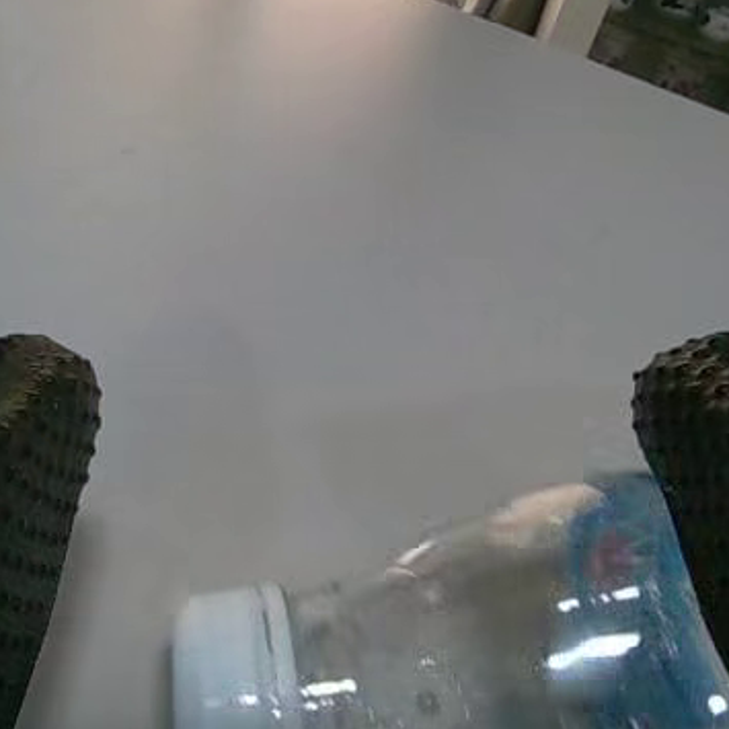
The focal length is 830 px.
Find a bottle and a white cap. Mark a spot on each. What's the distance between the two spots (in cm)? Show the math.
Bottle: pixel (528, 662), depth ~ 12.8 cm
White cap: pixel (235, 672), depth ~ 12.1 cm
Difference in the image plane ~ 4.5 cm
Depth difference = 12.8 - 12.1 = 0.7 cm
Total distance = sqrt(difference in the image plane**2 + depth difference**2) = sqrt(4.5**2 + 0.7**2) = 4.6 cm
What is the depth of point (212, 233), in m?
0.234
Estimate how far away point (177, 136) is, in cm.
28.2
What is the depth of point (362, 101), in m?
0.349
